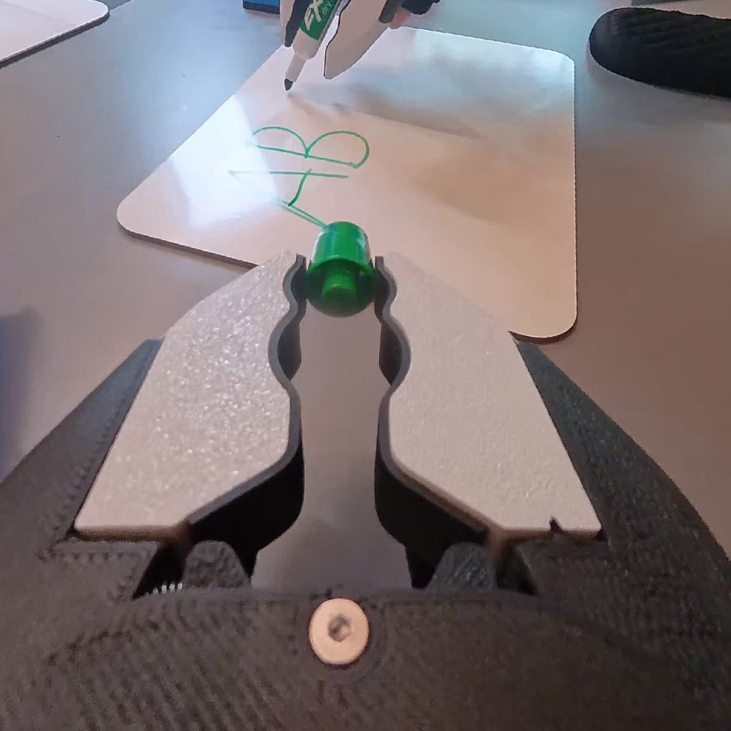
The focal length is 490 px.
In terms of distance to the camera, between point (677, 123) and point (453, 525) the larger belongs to point (677, 123).
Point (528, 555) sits sixty-six millimetres from the camera.
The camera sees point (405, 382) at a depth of eighty-seven millimetres.
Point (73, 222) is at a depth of two hundred thirty-five millimetres.
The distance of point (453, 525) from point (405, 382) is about twenty-five millimetres.
